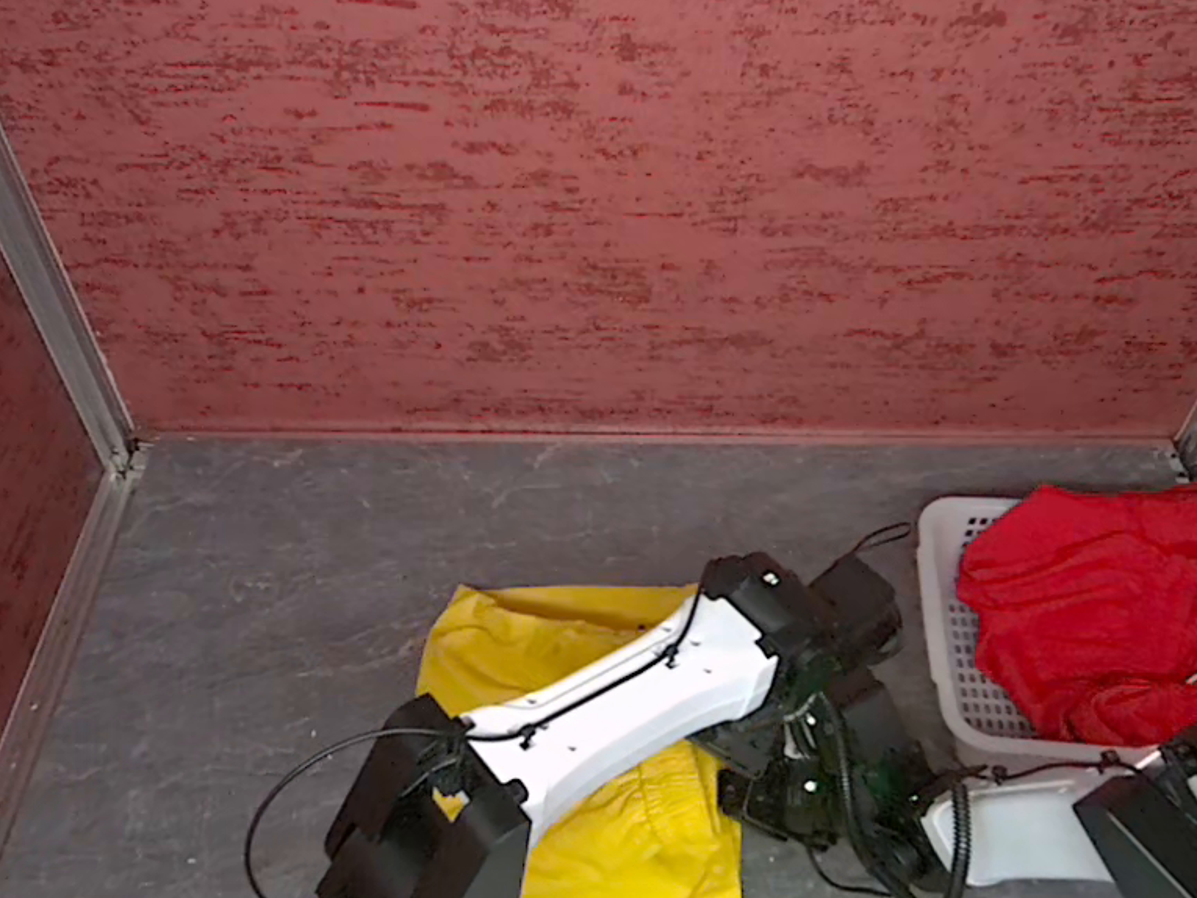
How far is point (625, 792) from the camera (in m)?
0.89
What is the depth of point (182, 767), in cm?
98.3
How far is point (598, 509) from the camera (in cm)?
118.2
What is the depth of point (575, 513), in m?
1.18
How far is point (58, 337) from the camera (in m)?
1.14
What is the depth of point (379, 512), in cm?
118.3
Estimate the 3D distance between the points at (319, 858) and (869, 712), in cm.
46.5
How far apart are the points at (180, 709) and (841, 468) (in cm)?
71.0
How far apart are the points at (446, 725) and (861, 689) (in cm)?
33.9
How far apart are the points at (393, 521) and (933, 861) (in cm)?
66.3
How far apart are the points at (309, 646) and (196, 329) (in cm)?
36.2
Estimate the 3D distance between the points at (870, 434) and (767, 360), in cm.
17.2
